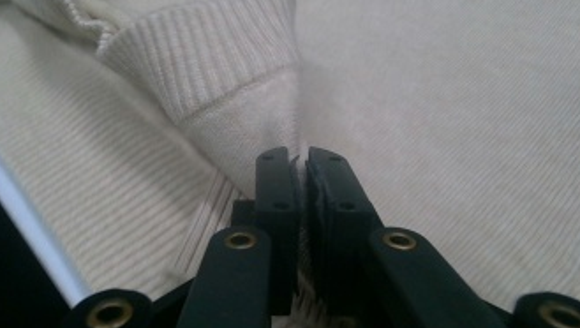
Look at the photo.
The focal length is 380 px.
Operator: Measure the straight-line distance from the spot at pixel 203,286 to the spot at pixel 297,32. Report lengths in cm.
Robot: 18.5 cm
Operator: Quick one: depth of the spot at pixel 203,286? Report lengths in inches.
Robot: 2.3 in
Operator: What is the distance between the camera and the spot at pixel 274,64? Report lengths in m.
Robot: 0.138 m
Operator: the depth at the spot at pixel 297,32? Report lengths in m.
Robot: 0.218 m
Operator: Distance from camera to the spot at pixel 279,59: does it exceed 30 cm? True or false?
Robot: false
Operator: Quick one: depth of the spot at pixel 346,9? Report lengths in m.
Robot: 0.232 m
